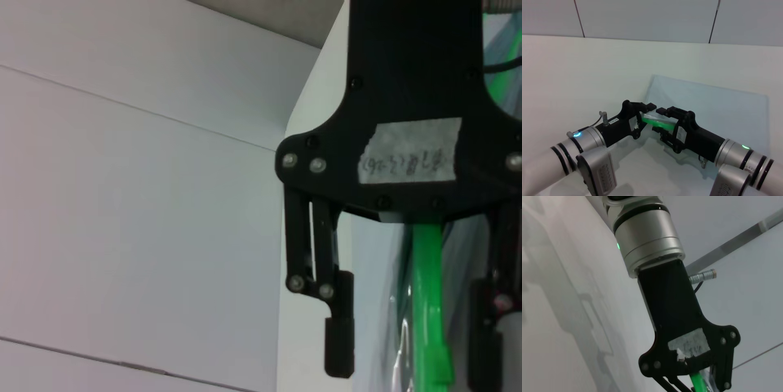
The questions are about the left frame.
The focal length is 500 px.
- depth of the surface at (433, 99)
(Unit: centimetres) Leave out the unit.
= 15.1
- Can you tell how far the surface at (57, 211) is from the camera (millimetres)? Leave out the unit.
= 589
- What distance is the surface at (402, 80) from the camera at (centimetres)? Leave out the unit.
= 15.5
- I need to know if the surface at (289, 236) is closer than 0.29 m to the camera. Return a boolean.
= true
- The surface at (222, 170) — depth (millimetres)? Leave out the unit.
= 732
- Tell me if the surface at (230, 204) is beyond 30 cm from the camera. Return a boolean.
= true
